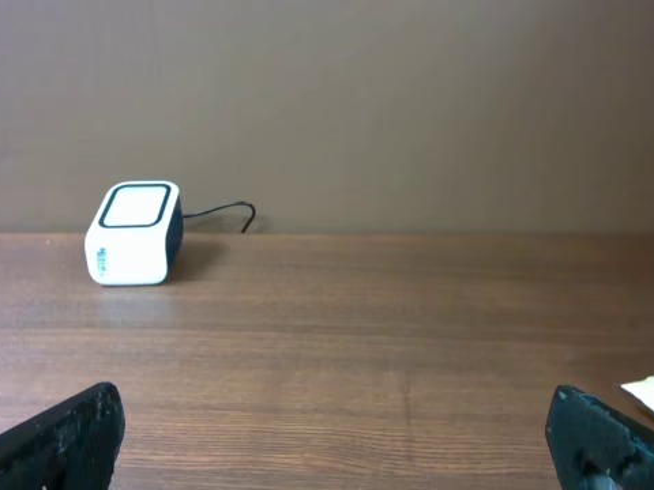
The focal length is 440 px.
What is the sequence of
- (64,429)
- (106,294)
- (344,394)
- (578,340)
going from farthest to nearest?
1. (106,294)
2. (578,340)
3. (344,394)
4. (64,429)

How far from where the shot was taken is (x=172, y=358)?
0.392 m

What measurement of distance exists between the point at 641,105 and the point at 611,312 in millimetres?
296

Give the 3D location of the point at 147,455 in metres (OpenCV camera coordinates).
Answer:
(-0.122, 0.143, 0.302)

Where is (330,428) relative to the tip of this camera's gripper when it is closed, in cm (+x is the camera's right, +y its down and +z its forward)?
(0.1, 9.9, 22.7)

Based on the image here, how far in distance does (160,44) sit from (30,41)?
161mm

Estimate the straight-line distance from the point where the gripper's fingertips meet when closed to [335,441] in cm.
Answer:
24.0

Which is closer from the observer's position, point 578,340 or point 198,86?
point 578,340

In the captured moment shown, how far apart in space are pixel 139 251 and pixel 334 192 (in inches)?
10.54

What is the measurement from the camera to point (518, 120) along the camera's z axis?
573 millimetres

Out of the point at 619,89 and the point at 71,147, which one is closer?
the point at 619,89

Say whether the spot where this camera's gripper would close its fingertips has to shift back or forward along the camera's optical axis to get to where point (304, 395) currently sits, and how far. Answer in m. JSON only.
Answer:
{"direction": "forward", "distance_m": 0.256}

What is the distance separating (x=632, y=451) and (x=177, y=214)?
0.539m

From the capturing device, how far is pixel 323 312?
1.498 ft

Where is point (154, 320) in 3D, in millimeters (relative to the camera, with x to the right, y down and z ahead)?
(-172, 76, 444)

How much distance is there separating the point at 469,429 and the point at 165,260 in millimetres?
359

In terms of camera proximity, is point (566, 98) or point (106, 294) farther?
point (566, 98)

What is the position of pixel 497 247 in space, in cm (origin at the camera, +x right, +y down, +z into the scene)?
(23.2, 0.3, 59.3)

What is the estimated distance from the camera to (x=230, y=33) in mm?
540

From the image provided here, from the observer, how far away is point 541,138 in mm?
583

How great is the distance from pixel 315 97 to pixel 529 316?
1.201 ft

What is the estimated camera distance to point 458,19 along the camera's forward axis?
52.4cm

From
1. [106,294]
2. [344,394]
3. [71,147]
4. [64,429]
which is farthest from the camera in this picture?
[71,147]

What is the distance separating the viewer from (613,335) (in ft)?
1.371

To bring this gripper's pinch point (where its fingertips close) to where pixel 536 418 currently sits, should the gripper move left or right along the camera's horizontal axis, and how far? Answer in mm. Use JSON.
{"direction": "right", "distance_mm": 156}

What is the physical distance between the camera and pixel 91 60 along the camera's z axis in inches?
21.96

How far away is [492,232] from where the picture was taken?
2.105 ft
